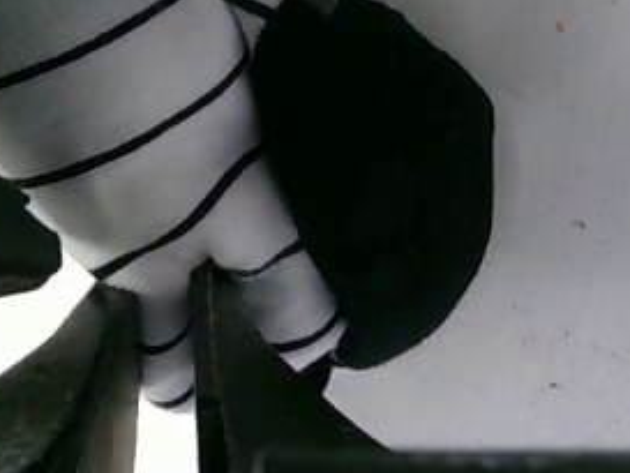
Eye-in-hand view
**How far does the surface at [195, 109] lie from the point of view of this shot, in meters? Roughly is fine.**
Approx. 0.11m

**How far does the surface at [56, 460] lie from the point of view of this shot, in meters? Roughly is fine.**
Approx. 0.07m

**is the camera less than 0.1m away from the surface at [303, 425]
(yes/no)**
Yes

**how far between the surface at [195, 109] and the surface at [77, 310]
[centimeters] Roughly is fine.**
Approx. 3cm

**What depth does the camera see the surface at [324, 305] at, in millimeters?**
Approx. 136mm

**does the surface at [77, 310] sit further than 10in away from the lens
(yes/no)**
No

